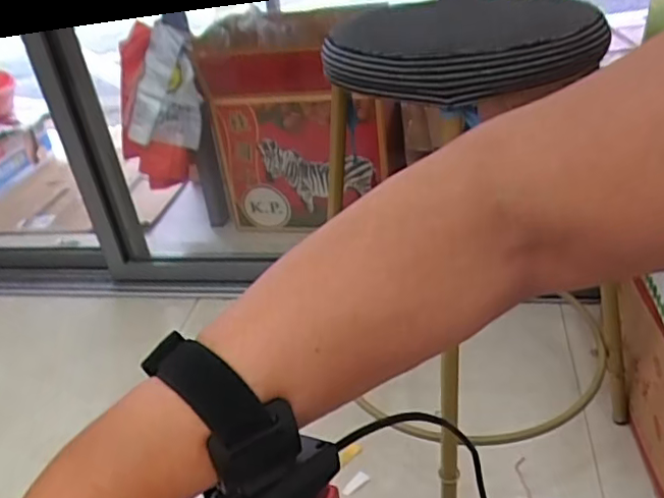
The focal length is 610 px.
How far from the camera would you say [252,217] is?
1.649m

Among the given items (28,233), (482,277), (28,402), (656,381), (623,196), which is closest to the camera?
(623,196)

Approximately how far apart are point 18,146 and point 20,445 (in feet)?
4.286

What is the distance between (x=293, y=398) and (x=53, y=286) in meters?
1.457

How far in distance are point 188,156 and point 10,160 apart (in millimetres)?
877

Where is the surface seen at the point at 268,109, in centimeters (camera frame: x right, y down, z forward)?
(-15.1, -33.2, 145.5)

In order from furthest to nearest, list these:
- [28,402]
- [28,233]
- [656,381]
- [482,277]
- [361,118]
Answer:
[28,233]
[361,118]
[28,402]
[656,381]
[482,277]

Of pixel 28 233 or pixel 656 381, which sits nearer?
pixel 656 381

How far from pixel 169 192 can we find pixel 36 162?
67.4cm

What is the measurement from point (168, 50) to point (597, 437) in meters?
1.193

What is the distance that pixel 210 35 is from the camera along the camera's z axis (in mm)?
1579

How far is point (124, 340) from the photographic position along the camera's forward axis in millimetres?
1331

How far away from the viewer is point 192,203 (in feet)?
6.037

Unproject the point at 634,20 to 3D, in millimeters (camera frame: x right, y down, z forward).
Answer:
(811, -611, 1644)

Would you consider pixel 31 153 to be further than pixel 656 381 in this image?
Yes

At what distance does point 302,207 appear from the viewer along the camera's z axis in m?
1.584

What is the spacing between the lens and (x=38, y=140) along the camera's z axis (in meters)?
2.228

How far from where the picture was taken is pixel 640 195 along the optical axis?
232mm

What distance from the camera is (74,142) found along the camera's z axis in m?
1.300

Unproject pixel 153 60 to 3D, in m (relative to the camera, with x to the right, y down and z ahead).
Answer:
(-0.420, -0.443, 1.439)

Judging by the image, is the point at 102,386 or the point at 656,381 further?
the point at 102,386

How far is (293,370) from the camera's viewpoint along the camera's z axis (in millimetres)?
244

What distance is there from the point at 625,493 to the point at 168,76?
4.083 feet
